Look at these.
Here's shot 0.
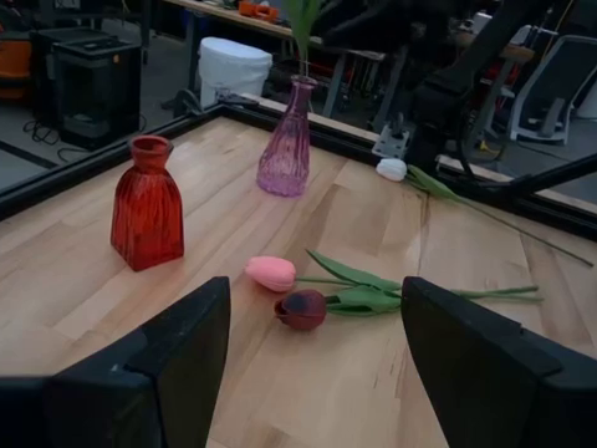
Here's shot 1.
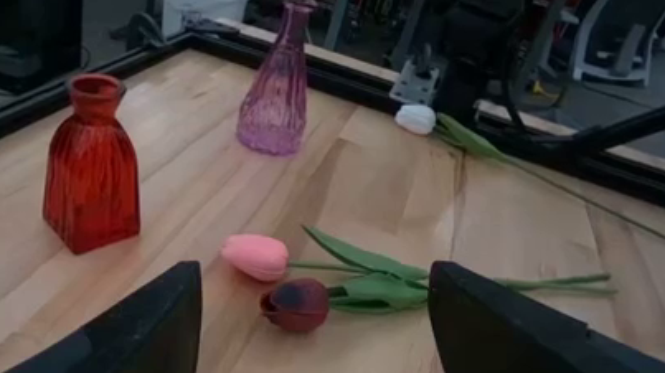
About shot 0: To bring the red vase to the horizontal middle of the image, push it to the right.
